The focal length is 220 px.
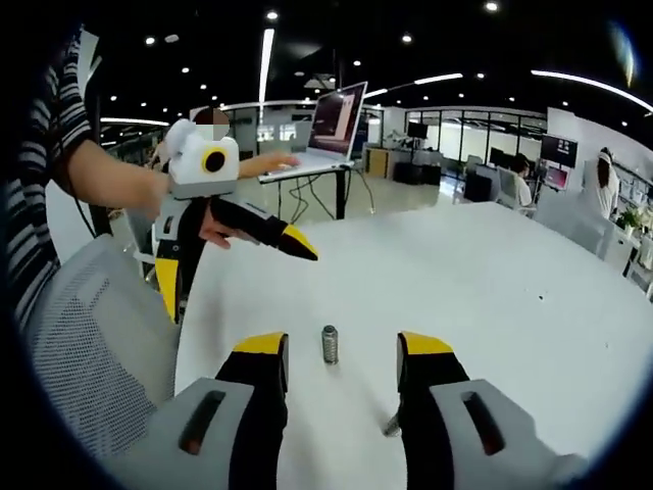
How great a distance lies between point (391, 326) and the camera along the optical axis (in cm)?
26.5

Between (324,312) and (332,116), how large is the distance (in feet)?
2.096

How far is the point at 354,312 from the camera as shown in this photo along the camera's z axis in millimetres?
291

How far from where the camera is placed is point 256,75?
11.899 feet

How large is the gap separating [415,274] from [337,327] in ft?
0.608

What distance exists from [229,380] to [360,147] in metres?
5.690

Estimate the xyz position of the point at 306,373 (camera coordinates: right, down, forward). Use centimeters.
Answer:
(-3.2, 14.4, 20.3)

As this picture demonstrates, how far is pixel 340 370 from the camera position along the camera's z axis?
0.682 ft

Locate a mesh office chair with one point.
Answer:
(93, 327)

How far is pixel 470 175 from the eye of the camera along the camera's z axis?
13.066 ft

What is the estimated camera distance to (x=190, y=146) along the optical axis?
16.1 centimetres

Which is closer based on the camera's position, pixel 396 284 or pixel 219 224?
pixel 219 224

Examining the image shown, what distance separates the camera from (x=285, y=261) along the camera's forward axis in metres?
0.411

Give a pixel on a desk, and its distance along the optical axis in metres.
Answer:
(307,172), 0.540 metres

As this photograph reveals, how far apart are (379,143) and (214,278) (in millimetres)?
5652

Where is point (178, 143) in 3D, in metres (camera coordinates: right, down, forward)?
(-0.161, -0.100, 0.160)

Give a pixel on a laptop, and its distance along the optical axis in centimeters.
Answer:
(332, 123), 65.1 centimeters

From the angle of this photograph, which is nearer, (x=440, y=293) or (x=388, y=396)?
(x=388, y=396)

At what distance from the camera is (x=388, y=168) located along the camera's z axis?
16.422 feet

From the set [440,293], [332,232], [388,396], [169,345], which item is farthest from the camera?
[332,232]
